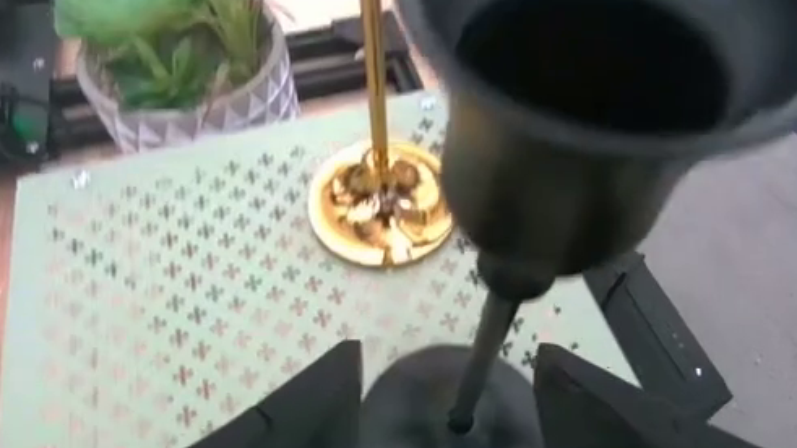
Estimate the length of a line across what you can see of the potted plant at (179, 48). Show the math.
True size ~ 12.6 cm
Edges: (77, 70), (280, 28)
Size in pixels = sqrt((280 - 77)**2 + (70 - 28)**2) = 207 px
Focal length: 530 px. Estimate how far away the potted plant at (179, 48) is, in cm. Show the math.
Depth = focal length * true size / size in pixels = 530 * 12.6 / 207 = 32.3 cm
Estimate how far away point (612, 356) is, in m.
0.195
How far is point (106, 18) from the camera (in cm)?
30.0
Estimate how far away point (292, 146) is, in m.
0.250
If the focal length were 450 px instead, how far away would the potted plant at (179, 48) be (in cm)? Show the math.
Depth = focal length * true size / size in pixels = 450 * 12.6 / 207 = 27.4 cm
